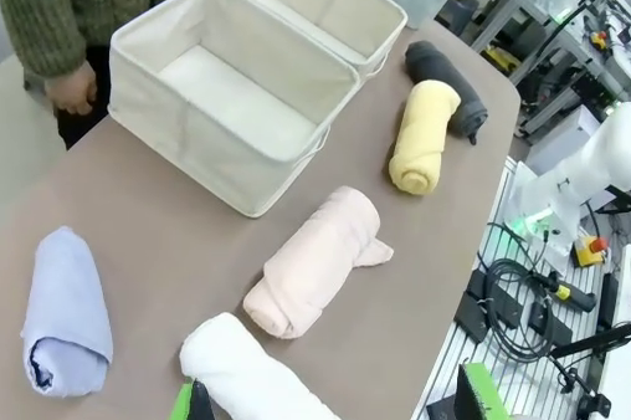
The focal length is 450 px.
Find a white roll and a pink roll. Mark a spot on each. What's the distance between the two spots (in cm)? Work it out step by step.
White roll: pixel (263, 399), depth: about 45.7 cm
Pink roll: pixel (314, 261), depth: about 53.1 cm
Difference across the image: about 15.5 cm
Depth difference = 53.1 - 45.7 = 7.4 cm
Total distance = sqrt(difference across the image^2 + depth difference^2) = sqrt(15.5^2 + 7.4^2) = 17.2 cm
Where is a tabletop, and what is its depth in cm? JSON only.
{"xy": [177, 219], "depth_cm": 57.4}
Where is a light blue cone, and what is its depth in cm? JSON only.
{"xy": [63, 311], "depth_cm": 36.3}
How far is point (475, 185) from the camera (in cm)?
78.3
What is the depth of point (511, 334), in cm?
87.4
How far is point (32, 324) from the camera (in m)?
0.33
